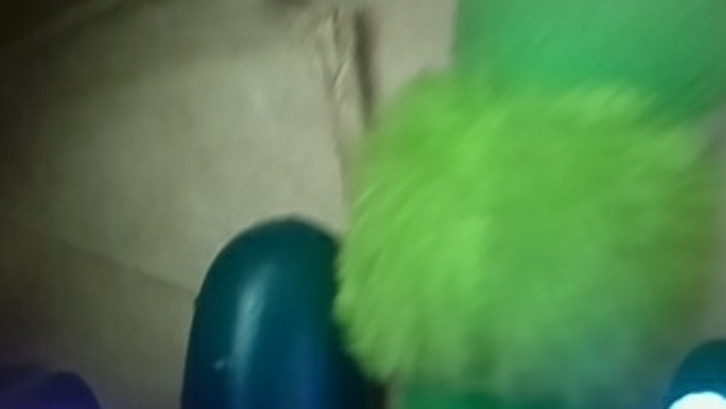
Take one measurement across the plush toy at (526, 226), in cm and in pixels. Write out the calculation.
True size: about 4.1 cm
Opposite edges: (352, 197), (711, 258)
Size in the image = sqrt((711 - 352)^2 + (258 - 197)^2) = 364 px
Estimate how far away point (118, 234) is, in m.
0.119
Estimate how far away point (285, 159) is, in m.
0.115
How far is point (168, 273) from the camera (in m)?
0.116
